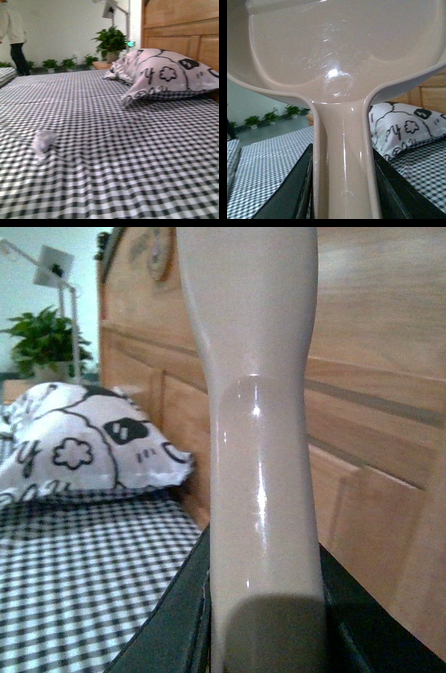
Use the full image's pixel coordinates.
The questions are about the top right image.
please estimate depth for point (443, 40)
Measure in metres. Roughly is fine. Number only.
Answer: 0.15
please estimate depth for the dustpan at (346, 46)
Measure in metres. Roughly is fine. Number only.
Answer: 0.17
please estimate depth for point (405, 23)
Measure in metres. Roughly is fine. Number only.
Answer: 0.17
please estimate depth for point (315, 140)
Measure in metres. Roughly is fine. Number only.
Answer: 0.09
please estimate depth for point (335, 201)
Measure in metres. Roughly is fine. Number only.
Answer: 0.08
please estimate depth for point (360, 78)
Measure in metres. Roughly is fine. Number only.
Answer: 0.16
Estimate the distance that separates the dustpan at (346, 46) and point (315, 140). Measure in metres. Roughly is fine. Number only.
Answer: 0.11
